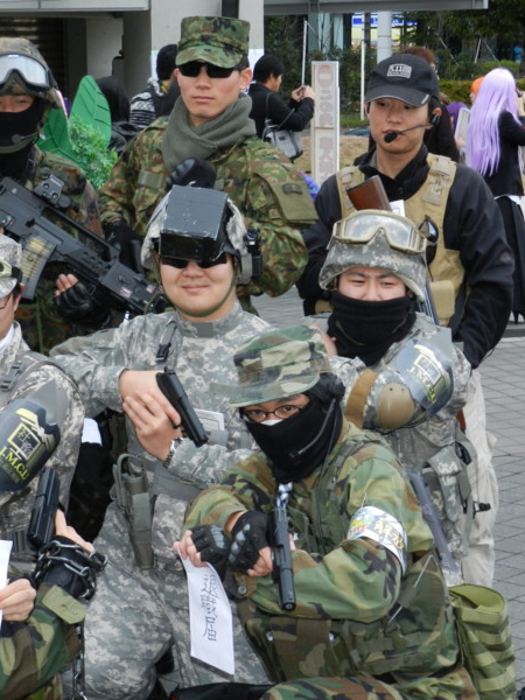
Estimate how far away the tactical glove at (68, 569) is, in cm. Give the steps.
Edge pixels: (36, 558), (97, 580)
Real span parallel to the image plane: about 11.8 cm
Span in the image = sqrt((97 - 36)^2 + (580 - 558)^2) = 65 px
Focal length: about 1620 px
Distance = focal length * real span / span in the image = 1620 * 11.8 / 65 = 294.1 cm
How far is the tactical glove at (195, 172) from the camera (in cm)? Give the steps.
Edge pixels: (170, 176), (216, 174)
Real span parallel to the image plane: about 10.8 cm
Span in the image = sqrt((216 - 170)^2 + (176 - 174)^2) = 46 px
Distance = focal length * real span / span in the image = 1620 * 10.8 / 46 = 380.3 cm
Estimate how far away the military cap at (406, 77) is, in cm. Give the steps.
Edge pixels: (366, 83), (439, 83)
Real span parallel to the image plane: about 18.0 cm
Span in the image = 439 - 366 = 73 px
Distance = focal length * real span / span in the image = 1620 * 18.0 / 73 = 399.5 cm
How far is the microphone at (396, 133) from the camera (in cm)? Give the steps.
Edge pixels: (383, 140), (429, 122)
Real span parallel to the image plane: about 12.3 cm
Span in the image = sqrt((429 - 383)^2 + (140 - 122)^2) = 49 px
Distance = focal length * real span / span in the image = 1620 * 12.3 / 49 = 406.7 cm
